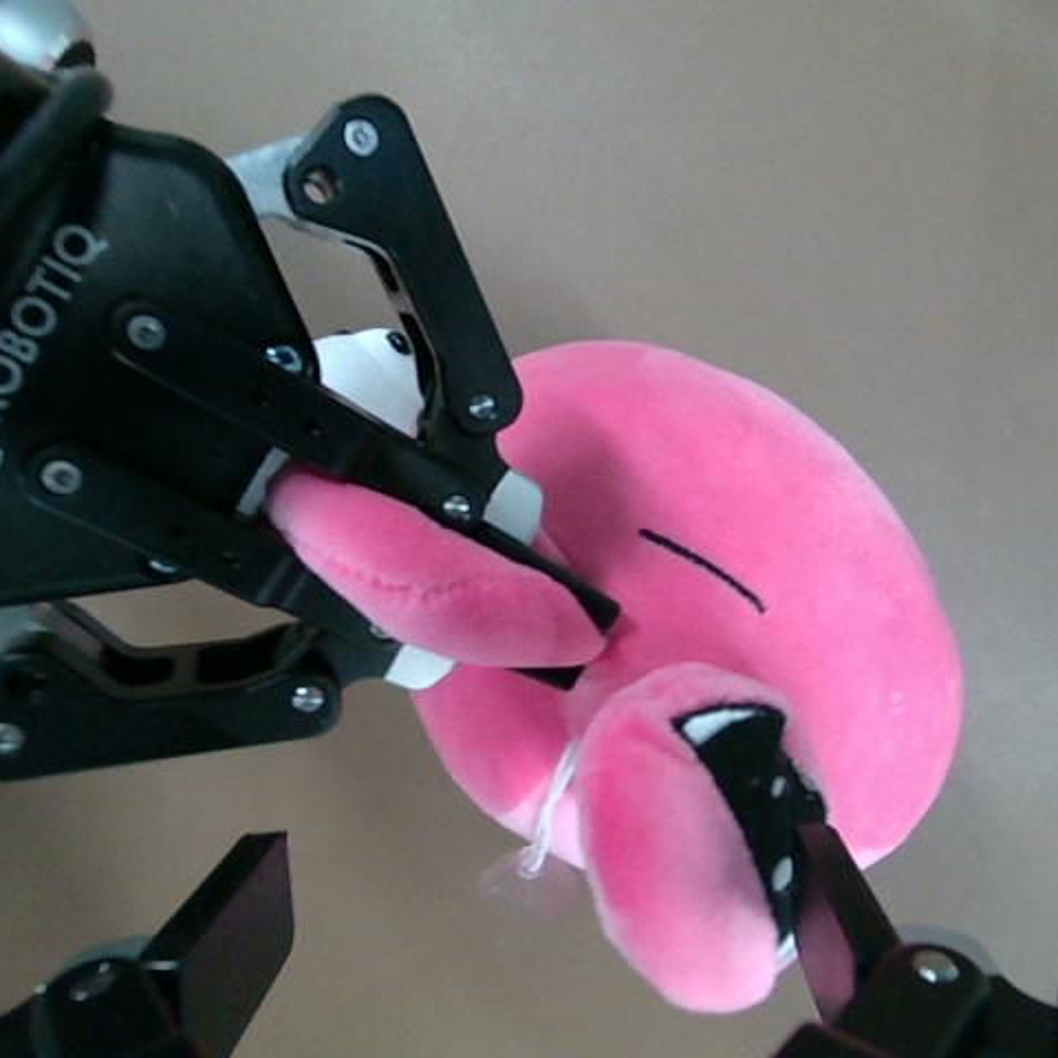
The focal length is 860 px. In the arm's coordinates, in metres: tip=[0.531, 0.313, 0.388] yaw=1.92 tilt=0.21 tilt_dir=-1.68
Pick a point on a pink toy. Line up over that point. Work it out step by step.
Pink toy: at (765, 578)
Where the gripper would land: (568, 802)
Error right in the picture ≈ 0.042 m
Error up in the picture ≈ 0.049 m
Picture right, in the arm's axes = (cos(yaw), sin(yaw)) = (cos(1.92), sin(1.92)) = (-0.342, 0.940)
Picture up, in the arm's axes = (-sin(yaw), cos(yaw)) = (-0.940, -0.342)
Move = error right × picture right + error up × picture up = 0.042 × (-0.342, 0.940) + 0.049 × (-0.940, -0.342) = (-0.060, 0.023) m
Goal = tip + move = (0.531, 0.313) + (-0.060, 0.023) = (0.471, 0.336) m
Distance to move = √((-0.060)² + 0.023²) = 0.064 m
Lined up before the move (within 0.02 m)? 0.064 ≥ 0.02, so no
